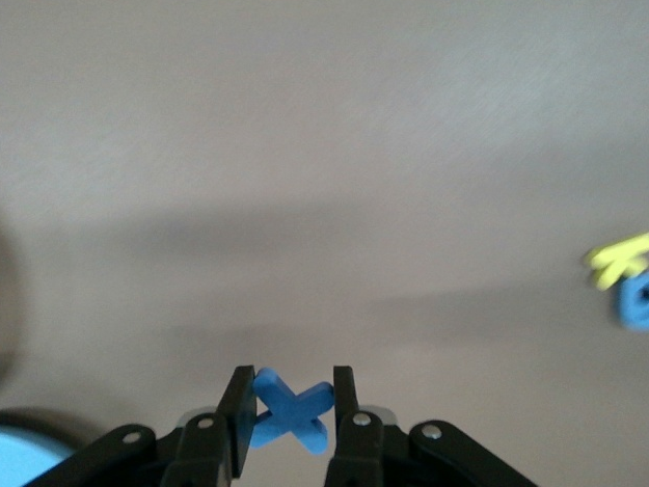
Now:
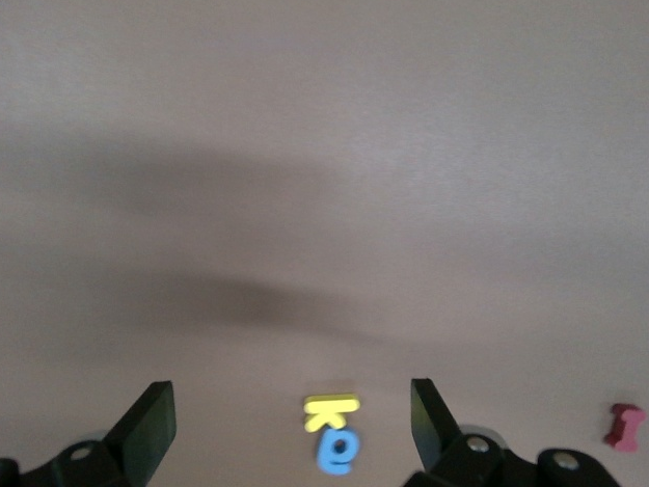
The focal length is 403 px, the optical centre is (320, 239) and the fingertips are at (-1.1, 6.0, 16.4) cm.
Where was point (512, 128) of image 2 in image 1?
out of view
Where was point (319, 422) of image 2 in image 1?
[616, 271]
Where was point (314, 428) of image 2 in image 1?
[610, 281]
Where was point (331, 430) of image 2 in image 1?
[629, 280]
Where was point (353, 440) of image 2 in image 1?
out of view
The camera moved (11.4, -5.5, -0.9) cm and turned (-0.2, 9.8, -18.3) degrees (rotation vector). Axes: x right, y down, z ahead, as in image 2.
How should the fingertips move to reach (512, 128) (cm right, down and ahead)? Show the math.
Same point in image 1: out of view, so can't triangulate
Depth ≈ 23.7 cm
Right of the camera = (x − centre x) × depth / focal length = (512 − 320) × 23.7 / 403 = 11.3 cm
Down from the camera = (y − centre y) × depth / focal length = (128 − 239) × 23.7 / 403 = -6.5 cm
Offset = (right, down, depth) − fingertips = (11.3, -6.5, 23.7) − (-1.1, 6.0, 16.4) = (12.4, -12.5, 7.3) cm
Between the fingers? no
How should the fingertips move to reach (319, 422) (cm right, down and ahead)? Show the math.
Same point in image 1: (616, 271)
Lens distortion: small
Corrected for the turn = (616, 271) rotated by (0.2, -9.8, 18.3) degrees = (500, 339)
Parallax in x = 500 − 319 = 181 px
Pixels from centre = 500 − 320 = 180 px
Depth = (focal length × move right − pixels from centre × move ahead) / parallax = (403 × 11.4 − 180 × (-0.9)) / 181 = (4594.2 − (-162)) / 181 = 4756.2 / 181 = 26.3 cm
Right of the camera = (x − centre x) × depth / focal length = (319 − 320) × 26.3 / 403 = -0.1 cm
Down from the camera = (y − centre y) × depth / focal length = (422 − 239) × 26.3 / 403 = 11.9 cm
Offset = (right, down, depth) − fingertips = (-0.1, 11.9, 26.3) − (-1.1, 6.0, 16.4) = (1.0, 5.9, 9.9) cm
Between the fingers? no
